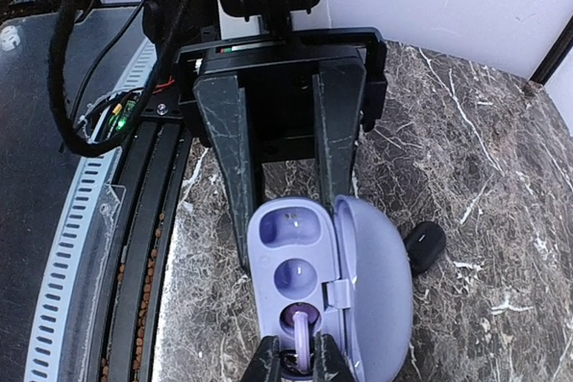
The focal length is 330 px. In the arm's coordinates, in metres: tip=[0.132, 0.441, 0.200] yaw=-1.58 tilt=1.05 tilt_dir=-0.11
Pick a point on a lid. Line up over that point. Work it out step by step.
Lid: at (374, 262)
Going straight down, the gripper lands at: (260, 366)
Offset right in the image ≈ 0.017 m
Offset up in the image ≈ 0.020 m
Image right, in the arm's axes = (cos(yaw), sin(yaw)) = (cos(-1.58), sin(-1.58)) = (-0.009, -1.000)
Image up, in the arm's axes = (-sin(yaw), cos(yaw)) = (1.000, -0.009)
Move = offset right · image right + offset up · image up = 0.017 · (-0.009, -1.000) + 0.020 · (1.000, -0.009) = (0.020, -0.017) m
Goal = tip + move = (0.132, 0.441) + (0.020, -0.017) = (0.152, 0.424) m
Length of the move = √(0.020² + (-0.017)²) = 0.026 m
Lined up to begin with (within 0.02 m)? 0.026 ≥ 0.02, so no
